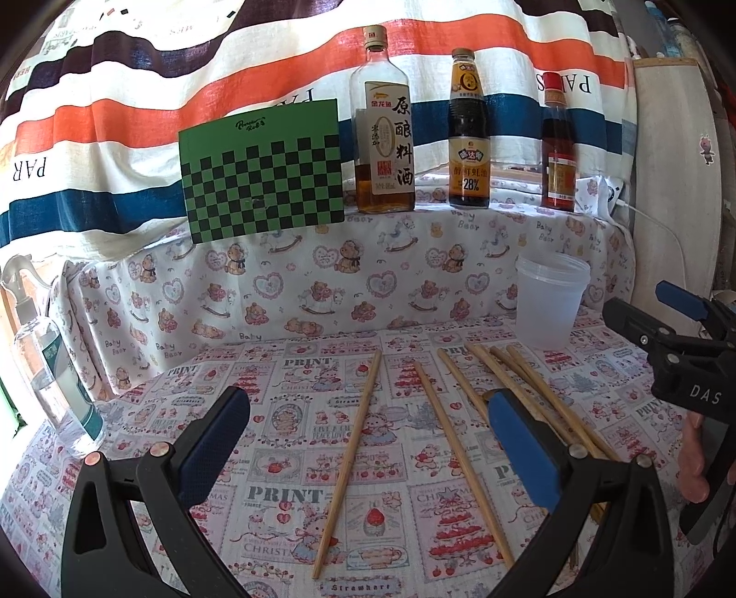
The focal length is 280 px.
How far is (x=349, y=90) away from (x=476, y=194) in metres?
0.21

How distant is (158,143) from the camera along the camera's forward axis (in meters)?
0.26

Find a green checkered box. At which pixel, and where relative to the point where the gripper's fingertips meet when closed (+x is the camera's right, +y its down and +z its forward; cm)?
[262,184], offset (-10.5, -15.9, 12.3)

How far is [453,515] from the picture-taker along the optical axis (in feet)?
0.45

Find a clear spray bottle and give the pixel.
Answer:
(51, 364)

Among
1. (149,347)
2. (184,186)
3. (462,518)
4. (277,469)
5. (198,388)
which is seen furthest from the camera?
(149,347)

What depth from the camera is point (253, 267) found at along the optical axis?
30.6cm

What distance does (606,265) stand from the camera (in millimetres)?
371

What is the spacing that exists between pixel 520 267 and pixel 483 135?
187 millimetres

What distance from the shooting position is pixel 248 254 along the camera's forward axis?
0.30 meters

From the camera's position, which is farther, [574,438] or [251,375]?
[251,375]

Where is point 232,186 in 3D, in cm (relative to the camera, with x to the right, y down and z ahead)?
(-13.9, -12.4, 24.9)

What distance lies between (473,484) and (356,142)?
358 mm

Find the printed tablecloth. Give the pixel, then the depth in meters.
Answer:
(285, 497), 0.157 meters

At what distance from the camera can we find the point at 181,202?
309mm

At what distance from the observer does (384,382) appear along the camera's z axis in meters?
0.27

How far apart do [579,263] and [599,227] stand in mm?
153

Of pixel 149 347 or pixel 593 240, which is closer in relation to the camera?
pixel 149 347

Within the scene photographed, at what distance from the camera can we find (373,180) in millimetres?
299

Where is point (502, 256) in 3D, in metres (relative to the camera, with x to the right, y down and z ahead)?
(0.180, -0.068, 0.342)
